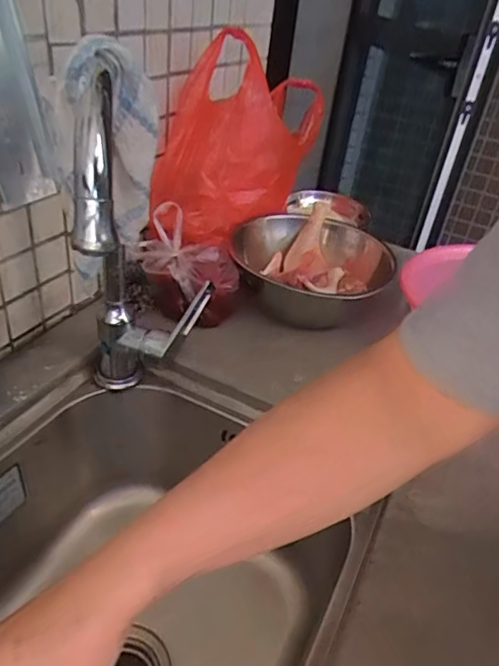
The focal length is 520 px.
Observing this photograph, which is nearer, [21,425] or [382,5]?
[21,425]

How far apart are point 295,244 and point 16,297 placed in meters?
0.40

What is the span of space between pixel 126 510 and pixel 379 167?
1.55 meters

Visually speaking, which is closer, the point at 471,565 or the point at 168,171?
the point at 471,565

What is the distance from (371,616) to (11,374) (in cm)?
42.6

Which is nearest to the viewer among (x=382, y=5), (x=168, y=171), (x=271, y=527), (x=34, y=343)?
(x=271, y=527)

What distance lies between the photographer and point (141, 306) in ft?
2.31

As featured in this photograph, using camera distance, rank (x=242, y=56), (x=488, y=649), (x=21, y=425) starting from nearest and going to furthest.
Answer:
(x=488, y=649)
(x=21, y=425)
(x=242, y=56)

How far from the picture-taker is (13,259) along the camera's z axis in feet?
1.85

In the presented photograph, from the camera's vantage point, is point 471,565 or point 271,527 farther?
point 471,565

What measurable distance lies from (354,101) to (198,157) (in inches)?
47.16

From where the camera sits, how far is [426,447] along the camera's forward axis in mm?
327

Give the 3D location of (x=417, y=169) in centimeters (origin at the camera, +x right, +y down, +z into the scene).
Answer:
(57.4, -56.0, 179.3)

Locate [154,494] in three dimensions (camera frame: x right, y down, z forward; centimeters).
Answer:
(-12.6, 21.4, 69.6)

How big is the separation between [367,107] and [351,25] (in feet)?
0.92

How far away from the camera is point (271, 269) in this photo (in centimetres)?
76.2

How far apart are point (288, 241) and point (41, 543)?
549 millimetres

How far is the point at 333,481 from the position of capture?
1.013 feet

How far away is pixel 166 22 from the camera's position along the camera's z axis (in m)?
0.67

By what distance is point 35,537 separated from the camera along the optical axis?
61.6 centimetres

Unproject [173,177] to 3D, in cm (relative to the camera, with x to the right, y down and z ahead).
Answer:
(-10.0, -20.5, 69.3)

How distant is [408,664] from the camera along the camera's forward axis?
1.235 ft

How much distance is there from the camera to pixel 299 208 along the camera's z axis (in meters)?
0.99
